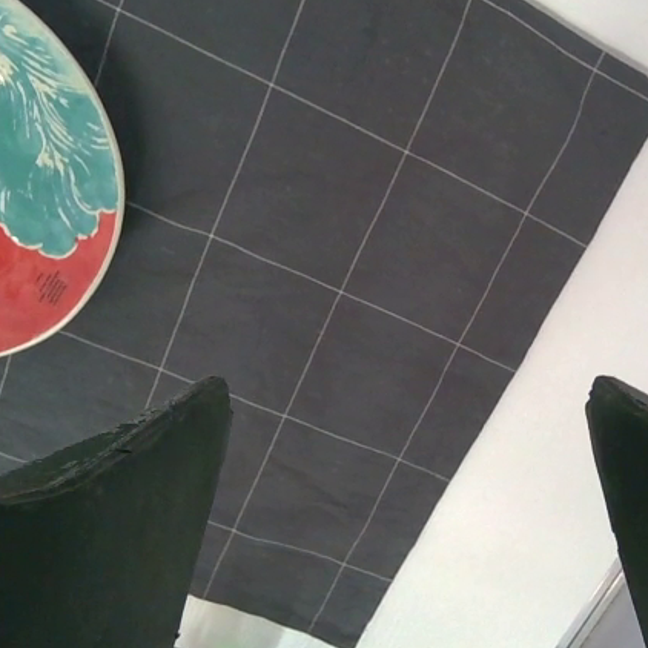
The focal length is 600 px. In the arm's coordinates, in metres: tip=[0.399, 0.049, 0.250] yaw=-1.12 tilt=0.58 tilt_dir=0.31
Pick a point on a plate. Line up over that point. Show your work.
Plate: pixel (19, 157)
Going straight down, the gripper lands at: (371, 227)
Gap right in the picture ≈ -0.196 m
Gap up in the picture ≈ 0.044 m
Picture right, in the arm's axes = (cos(yaw), sin(yaw)) = (cos(-1.12), sin(-1.12)) = (0.436, -0.900)
Picture up, in the arm's axes = (-sin(yaw), cos(yaw)) = (0.900, 0.436)
Move = gap right × picture right + gap up × picture up = -0.196 × (0.436, -0.900) + 0.044 × (0.900, 0.436) = (-0.046, 0.196) m
New position = tip + move = (0.399, 0.049) + (-0.046, 0.196) = (0.353, 0.245) m
Distance to move = √((-0.046)² + 0.196²) = 0.201 m
Lined up already (within 0.02 m)? 0.201 ≥ 0.02, so no
